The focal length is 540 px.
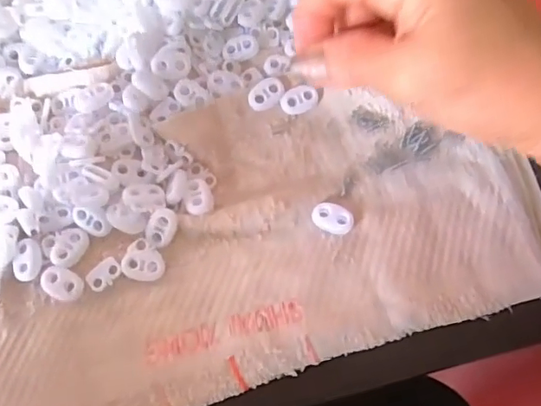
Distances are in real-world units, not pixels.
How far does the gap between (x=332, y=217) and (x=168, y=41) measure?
14.2cm

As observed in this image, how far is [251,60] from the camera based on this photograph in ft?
1.076

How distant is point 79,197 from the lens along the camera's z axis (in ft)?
0.938

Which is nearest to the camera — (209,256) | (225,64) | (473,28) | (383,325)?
(473,28)

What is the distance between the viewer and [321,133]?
315mm

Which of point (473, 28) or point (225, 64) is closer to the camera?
point (473, 28)

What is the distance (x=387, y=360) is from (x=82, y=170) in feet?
0.674

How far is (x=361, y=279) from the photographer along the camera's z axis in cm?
27.6

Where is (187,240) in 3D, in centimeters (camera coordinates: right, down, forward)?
(-4.5, 2.0, 29.6)

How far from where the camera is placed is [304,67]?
0.810 ft

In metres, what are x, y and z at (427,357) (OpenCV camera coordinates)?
(0.093, 0.091, 0.318)

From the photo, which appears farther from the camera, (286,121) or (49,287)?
(286,121)

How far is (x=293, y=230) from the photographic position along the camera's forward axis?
0.958ft

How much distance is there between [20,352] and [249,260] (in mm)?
123

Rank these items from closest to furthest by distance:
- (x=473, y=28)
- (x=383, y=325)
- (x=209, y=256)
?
(x=473, y=28)
(x=383, y=325)
(x=209, y=256)

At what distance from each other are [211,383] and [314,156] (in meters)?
0.134

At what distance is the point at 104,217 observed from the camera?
291 mm

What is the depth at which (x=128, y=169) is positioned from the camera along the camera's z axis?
30.0 cm

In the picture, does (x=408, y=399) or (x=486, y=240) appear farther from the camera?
(x=408, y=399)

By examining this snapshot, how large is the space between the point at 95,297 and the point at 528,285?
221 mm

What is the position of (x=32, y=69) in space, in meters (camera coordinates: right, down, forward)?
(-0.144, -0.081, 0.337)

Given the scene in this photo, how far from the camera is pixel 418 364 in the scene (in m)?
0.319
